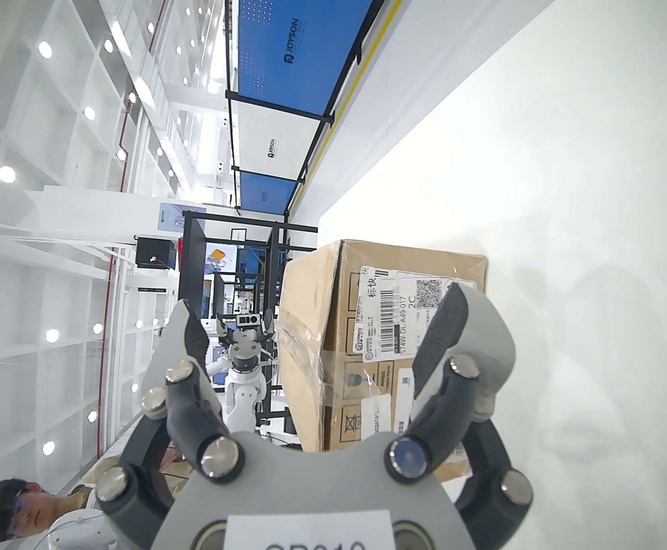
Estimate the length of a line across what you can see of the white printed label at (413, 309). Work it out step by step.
Physical span ≈ 7.4 cm
Endpoints: (407, 357), (419, 273)
Span in pixels = sqrt((419 - 407)^2 + (357 - 273)^2) = 85 px
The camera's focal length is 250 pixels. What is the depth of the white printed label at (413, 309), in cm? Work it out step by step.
Depth = focal length * physical span / span in pixels = 250 * 7.4 / 85 = 21.8 cm
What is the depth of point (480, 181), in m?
0.272
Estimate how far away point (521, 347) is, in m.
0.224
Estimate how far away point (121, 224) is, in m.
3.609
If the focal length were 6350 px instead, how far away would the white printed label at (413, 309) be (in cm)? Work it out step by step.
Depth = focal length * physical span / span in pixels = 6350 * 7.4 / 85 = 552.8 cm
